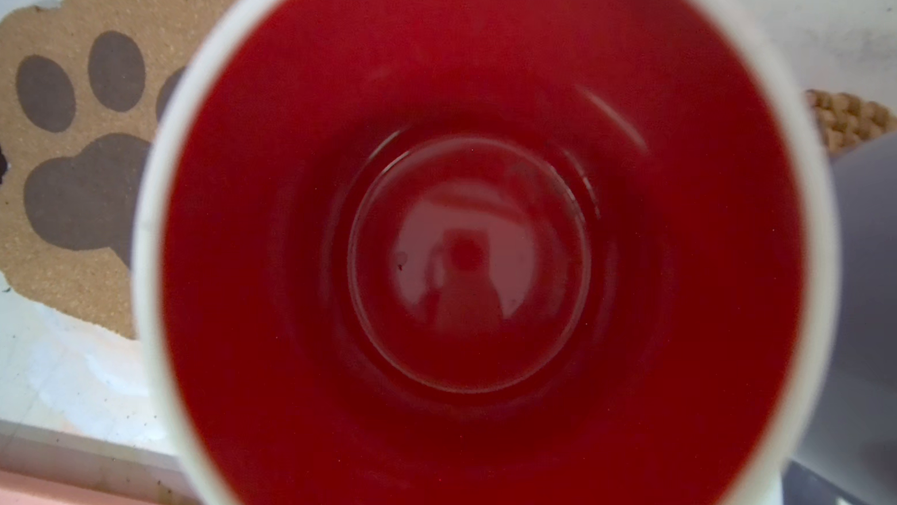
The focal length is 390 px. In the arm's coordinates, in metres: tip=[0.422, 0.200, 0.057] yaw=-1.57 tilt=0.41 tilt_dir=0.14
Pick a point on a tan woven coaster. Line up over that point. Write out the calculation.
Tan woven coaster: at (853, 121)
Where the gripper would land: (460, 407)
Error right in the picture ≈ 0.125 m
Error up in the picture ≈ 0.090 m
Picture right, in the arm's axes = (cos(yaw), sin(yaw)) = (cos(-1.57), sin(-1.57)) = (0.001, -1.000)
Picture up, in the arm's axes = (-sin(yaw), cos(yaw)) = (1.000, 0.001)
Move = error right × picture right + error up × picture up = 0.125 × (0.001, -1.000) + 0.090 × (1.000, 0.001) = (0.090, -0.125) m
Goal = tip + move = (0.422, 0.200) + (0.090, -0.125) = (0.512, 0.075) m
Distance to move = √(0.090² + (-0.125)²) = 0.154 m
Lined up before moving (within 0.02 m)? 0.154 ≥ 0.02, so no
